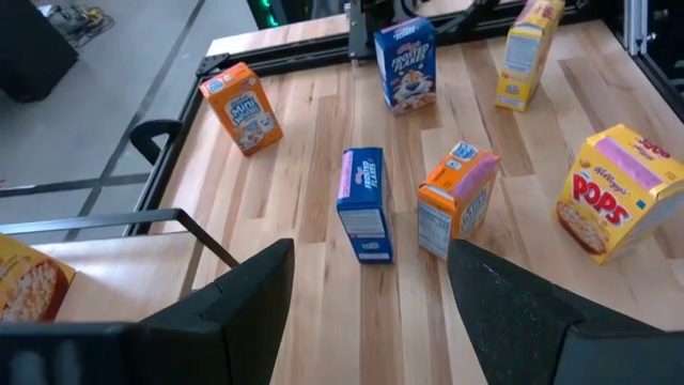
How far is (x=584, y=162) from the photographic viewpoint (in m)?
0.315

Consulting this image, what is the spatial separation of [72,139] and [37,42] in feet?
3.857

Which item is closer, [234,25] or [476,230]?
[476,230]

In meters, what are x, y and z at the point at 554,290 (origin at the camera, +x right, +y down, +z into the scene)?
(0.044, 0.020, 0.071)

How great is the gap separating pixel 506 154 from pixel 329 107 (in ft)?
0.955

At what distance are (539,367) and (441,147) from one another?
449 mm

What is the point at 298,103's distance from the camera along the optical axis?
619mm

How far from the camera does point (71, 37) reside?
343.8 centimetres

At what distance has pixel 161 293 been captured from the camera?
0.889 ft

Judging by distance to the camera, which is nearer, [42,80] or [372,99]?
[372,99]

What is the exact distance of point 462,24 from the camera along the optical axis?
1.960 ft

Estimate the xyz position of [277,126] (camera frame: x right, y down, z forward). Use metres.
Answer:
(-0.107, -0.111, 0.556)

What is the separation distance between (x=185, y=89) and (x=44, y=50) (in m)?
1.524

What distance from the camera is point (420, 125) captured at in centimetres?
52.3

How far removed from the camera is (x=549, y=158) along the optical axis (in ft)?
1.446

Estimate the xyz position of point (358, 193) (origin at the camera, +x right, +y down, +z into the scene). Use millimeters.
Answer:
(13, -2, 316)

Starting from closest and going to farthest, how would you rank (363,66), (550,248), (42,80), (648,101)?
(550,248)
(648,101)
(363,66)
(42,80)

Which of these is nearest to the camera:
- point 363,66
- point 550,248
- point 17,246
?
point 17,246

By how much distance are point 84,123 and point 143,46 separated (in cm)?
98.8

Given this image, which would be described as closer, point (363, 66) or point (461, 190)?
point (461, 190)

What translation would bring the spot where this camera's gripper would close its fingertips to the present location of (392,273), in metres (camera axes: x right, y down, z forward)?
(0.045, 0.070, 0.287)

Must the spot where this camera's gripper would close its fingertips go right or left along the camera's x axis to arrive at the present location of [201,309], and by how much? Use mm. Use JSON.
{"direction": "left", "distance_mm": 36}

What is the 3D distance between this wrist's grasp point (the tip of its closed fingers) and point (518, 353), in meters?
0.049

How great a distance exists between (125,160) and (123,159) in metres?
0.019

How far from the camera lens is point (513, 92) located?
1.568ft

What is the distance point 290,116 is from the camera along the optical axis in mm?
602

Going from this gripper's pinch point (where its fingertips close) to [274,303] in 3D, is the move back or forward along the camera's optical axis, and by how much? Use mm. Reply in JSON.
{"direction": "back", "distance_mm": 26}
